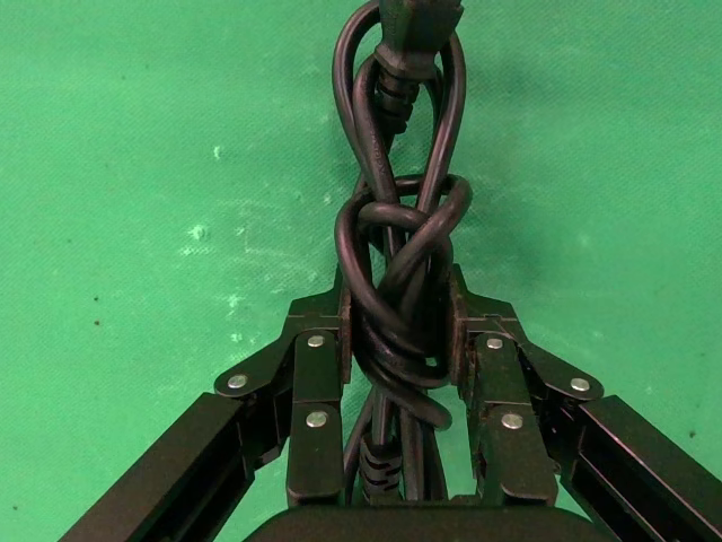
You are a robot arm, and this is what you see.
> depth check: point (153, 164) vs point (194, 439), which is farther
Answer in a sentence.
Of the two, point (153, 164) and point (194, 439), the farther is point (153, 164).
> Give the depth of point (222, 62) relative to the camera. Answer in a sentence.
The distance between the camera and point (222, 62) comes out to 176 millimetres.
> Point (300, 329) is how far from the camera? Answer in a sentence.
In camera coordinates, point (300, 329) has a depth of 129 millimetres.
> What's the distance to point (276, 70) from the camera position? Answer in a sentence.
The range from the camera to point (276, 70) is 175 millimetres.
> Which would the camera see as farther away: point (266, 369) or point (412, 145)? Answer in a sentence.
Of point (266, 369) and point (412, 145), the one sitting further away is point (412, 145).
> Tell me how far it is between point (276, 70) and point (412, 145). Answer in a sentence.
In the real scene, point (276, 70) and point (412, 145) are separated by 55 millimetres, point to point.
